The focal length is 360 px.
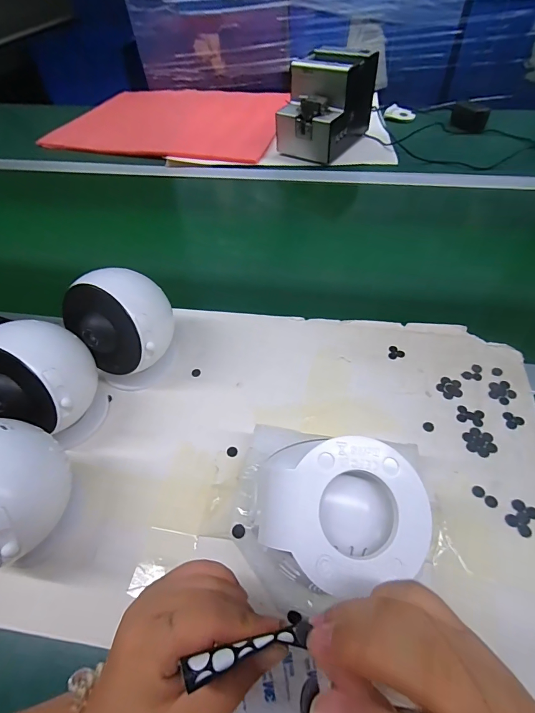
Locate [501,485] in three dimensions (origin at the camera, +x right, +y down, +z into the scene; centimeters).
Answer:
(21.1, 11.6, 32.2)

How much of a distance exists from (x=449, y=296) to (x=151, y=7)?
1101 millimetres

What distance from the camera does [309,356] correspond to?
41.6 centimetres

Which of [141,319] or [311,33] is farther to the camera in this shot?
[311,33]

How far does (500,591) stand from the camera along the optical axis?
277 millimetres

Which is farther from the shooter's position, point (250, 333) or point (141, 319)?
point (250, 333)

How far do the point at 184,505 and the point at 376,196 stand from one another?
1047 mm

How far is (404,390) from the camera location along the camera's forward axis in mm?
389

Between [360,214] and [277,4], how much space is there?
0.547 meters

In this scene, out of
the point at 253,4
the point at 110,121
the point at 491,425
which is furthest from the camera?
the point at 110,121

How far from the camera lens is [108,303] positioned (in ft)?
1.093

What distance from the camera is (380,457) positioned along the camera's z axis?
216 mm

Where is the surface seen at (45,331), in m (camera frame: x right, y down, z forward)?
(-0.200, -0.023, 0.321)

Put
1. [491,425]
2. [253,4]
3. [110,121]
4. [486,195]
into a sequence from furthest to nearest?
[486,195] → [110,121] → [253,4] → [491,425]

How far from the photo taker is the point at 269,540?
0.204 meters

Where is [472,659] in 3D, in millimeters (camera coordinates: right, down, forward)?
(80, 118, 140)

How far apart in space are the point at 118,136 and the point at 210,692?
1131mm

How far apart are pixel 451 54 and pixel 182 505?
1.185m

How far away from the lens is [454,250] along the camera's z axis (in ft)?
3.310

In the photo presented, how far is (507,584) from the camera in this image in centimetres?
27.9

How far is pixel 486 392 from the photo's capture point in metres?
0.383

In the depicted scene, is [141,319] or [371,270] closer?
[141,319]

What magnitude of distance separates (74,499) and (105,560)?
6.3 cm
